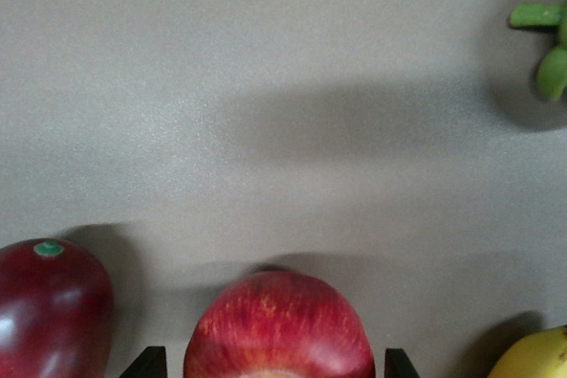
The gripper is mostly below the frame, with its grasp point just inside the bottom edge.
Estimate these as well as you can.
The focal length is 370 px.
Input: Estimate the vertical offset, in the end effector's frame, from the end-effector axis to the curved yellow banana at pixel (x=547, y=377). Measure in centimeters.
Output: down 0.1 cm
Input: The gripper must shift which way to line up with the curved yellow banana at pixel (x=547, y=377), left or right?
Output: right
